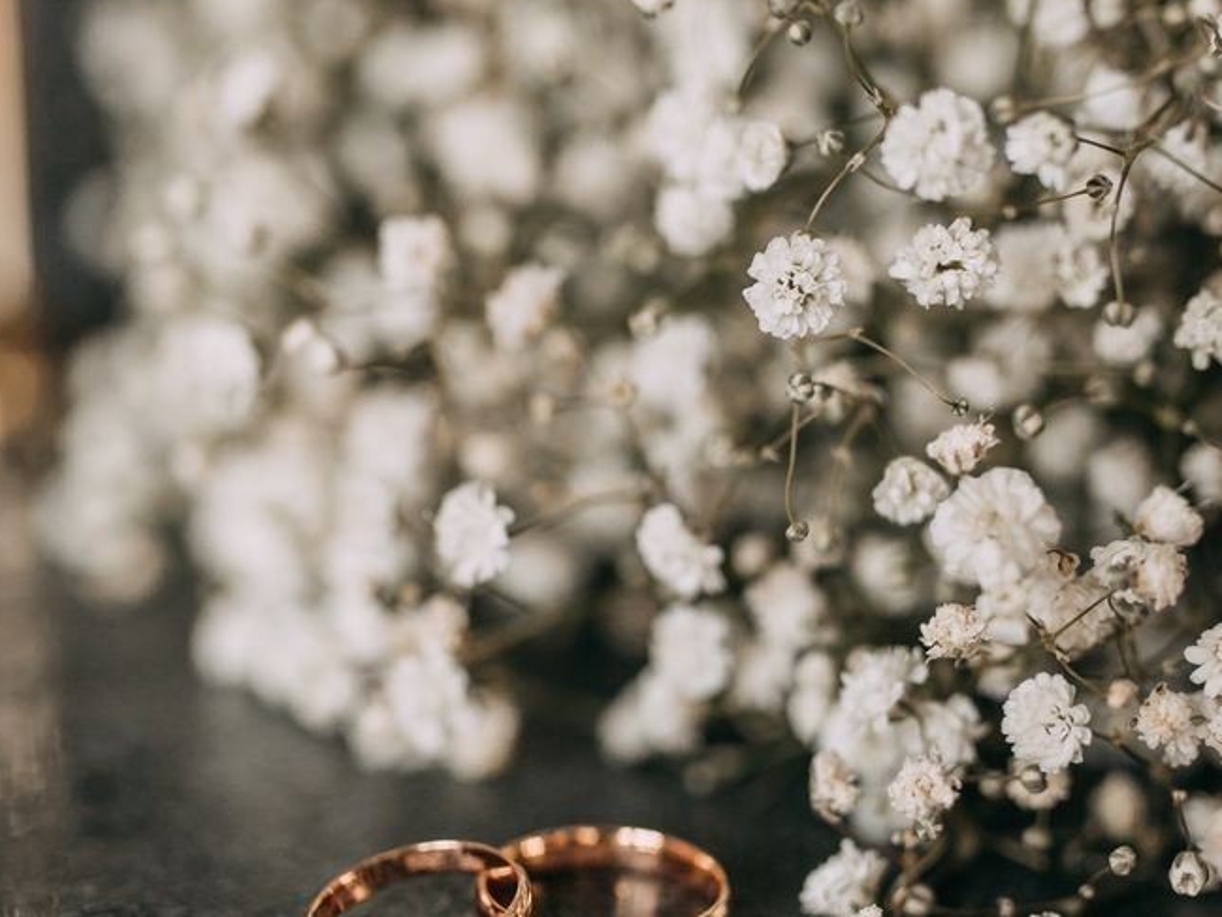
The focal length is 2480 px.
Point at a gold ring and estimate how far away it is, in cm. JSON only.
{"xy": [627, 863], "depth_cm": 22.5}
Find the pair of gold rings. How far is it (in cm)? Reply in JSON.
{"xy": [520, 914], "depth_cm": 20.8}
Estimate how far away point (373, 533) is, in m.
0.233
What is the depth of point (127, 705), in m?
0.260
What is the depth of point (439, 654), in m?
0.229
